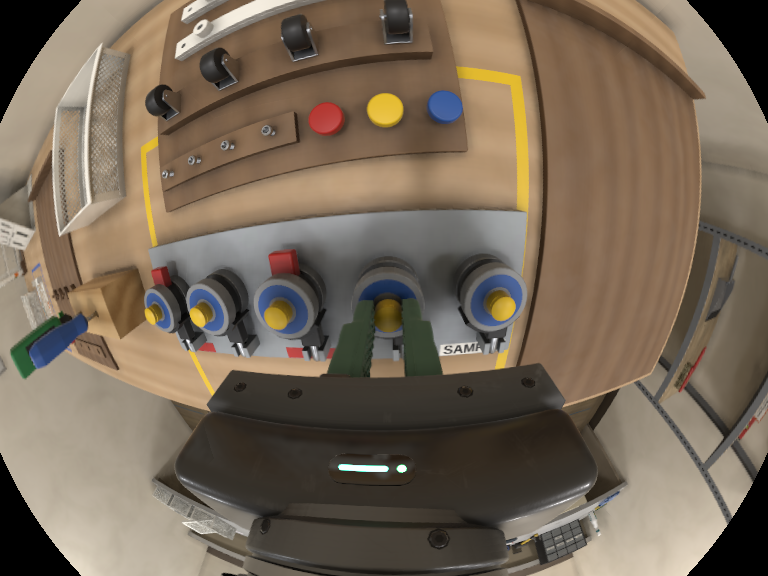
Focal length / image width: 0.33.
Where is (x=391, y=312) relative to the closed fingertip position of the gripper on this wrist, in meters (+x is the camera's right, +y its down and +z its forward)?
(0.002, -0.002, -0.012)

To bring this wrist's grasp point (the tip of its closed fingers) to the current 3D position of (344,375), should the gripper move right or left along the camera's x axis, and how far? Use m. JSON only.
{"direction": "left", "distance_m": 0.018}

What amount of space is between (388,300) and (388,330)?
0.02 metres

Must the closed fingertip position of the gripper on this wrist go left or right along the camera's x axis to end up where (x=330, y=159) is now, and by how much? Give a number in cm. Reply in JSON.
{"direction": "left", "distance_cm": 4.4}

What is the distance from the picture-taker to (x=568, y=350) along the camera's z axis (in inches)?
9.32

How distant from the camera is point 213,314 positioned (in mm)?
179

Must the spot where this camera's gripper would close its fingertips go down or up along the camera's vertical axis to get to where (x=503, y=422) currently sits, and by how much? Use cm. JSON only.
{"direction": "down", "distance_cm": 1.8}

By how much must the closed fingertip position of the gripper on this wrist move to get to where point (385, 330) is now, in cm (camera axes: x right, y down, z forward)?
(-0.2, 1.0, -0.7)

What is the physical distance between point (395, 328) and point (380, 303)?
19mm

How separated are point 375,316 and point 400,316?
15mm

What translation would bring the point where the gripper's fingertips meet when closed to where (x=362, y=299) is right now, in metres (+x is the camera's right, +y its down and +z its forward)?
(-0.017, -0.009, 0.005)

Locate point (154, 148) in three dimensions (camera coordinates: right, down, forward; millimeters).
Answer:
(-259, -157, 167)

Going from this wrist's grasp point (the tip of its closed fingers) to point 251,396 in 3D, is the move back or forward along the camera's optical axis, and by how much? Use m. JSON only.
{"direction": "back", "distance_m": 0.097}

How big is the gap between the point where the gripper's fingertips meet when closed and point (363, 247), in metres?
0.06

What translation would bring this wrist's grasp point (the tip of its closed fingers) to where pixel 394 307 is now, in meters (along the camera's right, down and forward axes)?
(0.003, -0.004, -0.010)

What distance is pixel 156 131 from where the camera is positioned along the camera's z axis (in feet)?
0.52

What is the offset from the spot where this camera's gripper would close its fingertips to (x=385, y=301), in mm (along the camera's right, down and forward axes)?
(-2, -8, -4)

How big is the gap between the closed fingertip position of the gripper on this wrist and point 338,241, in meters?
0.07

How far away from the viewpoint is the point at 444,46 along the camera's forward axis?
131mm

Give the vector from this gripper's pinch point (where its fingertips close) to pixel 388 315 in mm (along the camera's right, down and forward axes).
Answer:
(0, 0, -12)
